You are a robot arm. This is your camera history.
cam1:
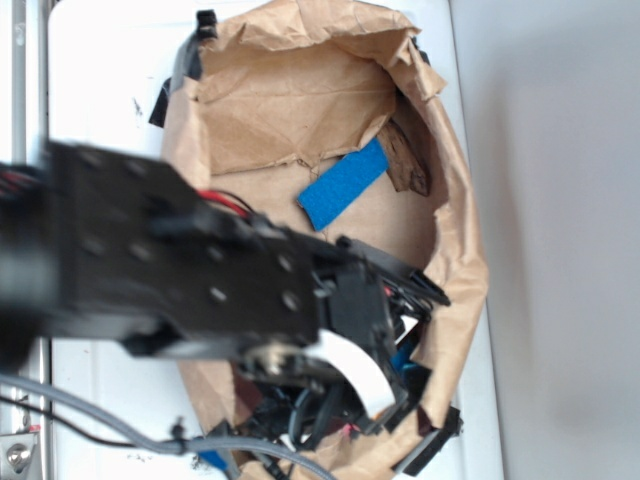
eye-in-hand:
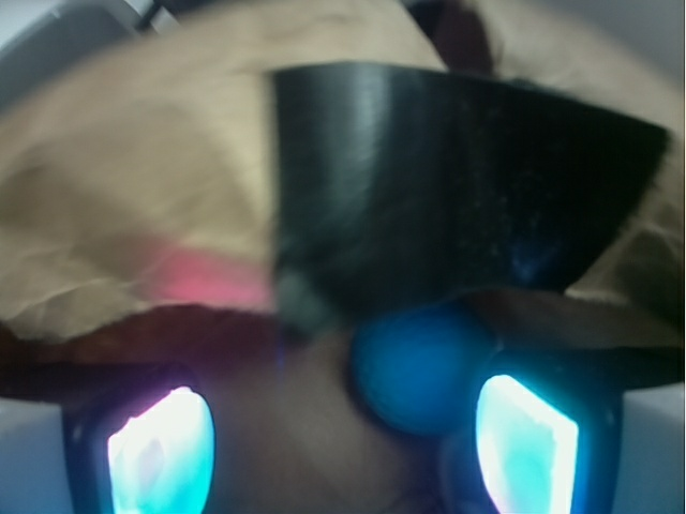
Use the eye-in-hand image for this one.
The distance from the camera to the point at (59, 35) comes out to 18.4 cm.
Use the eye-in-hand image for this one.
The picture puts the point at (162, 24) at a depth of 17.6 cm.
